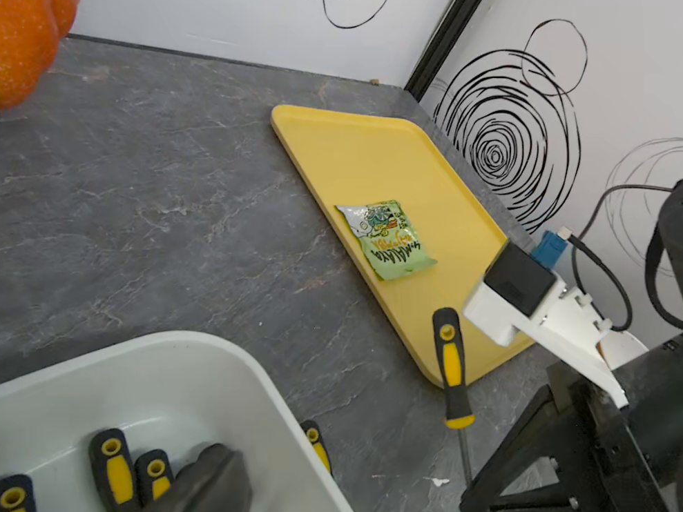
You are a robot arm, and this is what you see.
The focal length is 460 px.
Estimate how far from the lens pixel 400,134 is. Use mm. Somewhere near 698 millimeters.
Identify whichever of pixel 485,10 and pixel 439,380 lies farther from the camera. I'd go with pixel 485,10.
What is the depth value of pixel 342,409 (mm)? About 382 millimeters from the camera.
Say the depth of pixel 407,95. Use mm. That's 833 millimeters.
